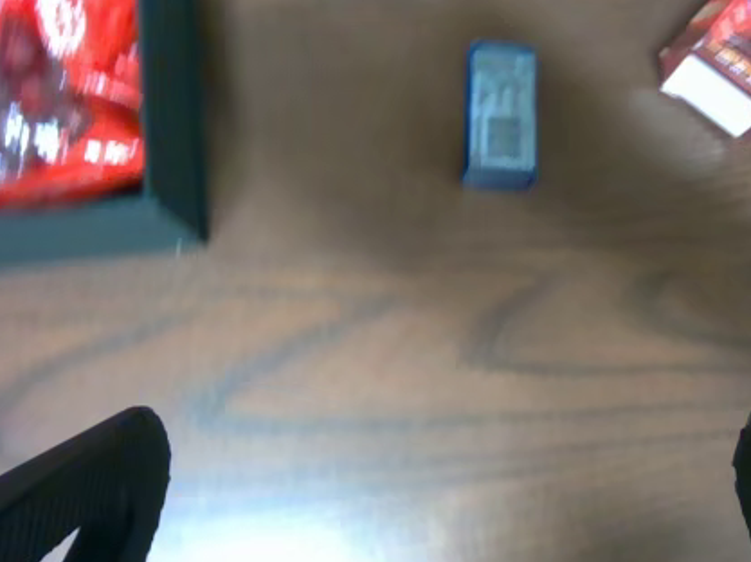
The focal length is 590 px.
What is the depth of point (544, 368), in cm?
31.0
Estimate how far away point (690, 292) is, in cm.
33.2
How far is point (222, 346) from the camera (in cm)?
28.9
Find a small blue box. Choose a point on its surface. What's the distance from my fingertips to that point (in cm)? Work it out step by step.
Where the fingertips would meet: at (448, 457), depth ≈ 9.5 cm
Small blue box: at (501, 62), depth ≈ 32.3 cm
Forward = object depth - fingertip depth = 32.3 - 9.5 = 22.8 cm
Right of the fingertips ≈ 2.9 cm
Down from the fingertips ≈ -13.4 cm
Straight-line distance = sqrt(forward^2 + right^2 + down^2) = sqrt(22.8^2 + 2.9^2 + (-13.4)^2) = 26.6 cm
